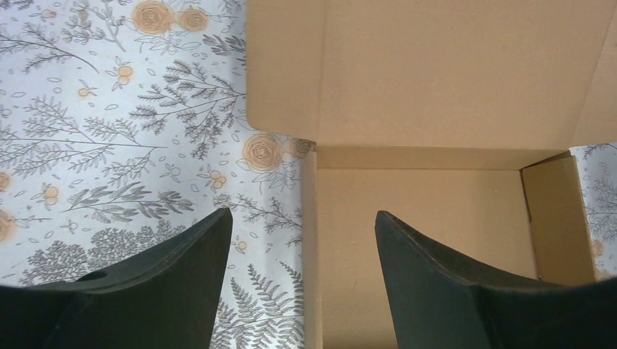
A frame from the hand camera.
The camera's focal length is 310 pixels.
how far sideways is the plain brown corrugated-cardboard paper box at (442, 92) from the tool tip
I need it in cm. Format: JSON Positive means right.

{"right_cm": 11.3}

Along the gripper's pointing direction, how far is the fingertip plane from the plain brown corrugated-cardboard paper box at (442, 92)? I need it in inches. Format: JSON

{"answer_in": 5.6}

